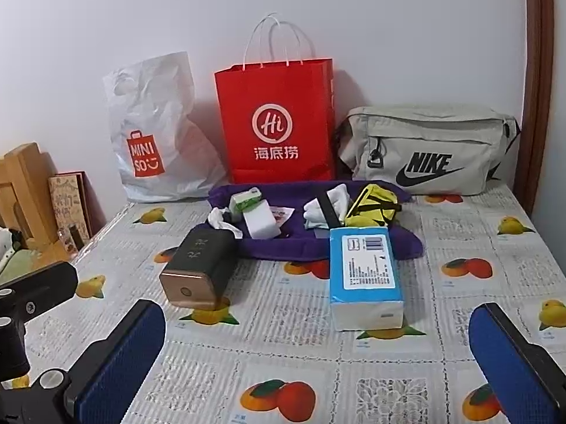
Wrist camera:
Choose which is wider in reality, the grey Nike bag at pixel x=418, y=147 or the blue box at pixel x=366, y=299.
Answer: grey Nike bag
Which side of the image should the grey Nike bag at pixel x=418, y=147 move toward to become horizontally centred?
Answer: left
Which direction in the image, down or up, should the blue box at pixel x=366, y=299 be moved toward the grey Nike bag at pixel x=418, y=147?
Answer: up
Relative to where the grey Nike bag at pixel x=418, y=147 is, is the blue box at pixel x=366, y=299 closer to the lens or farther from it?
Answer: closer
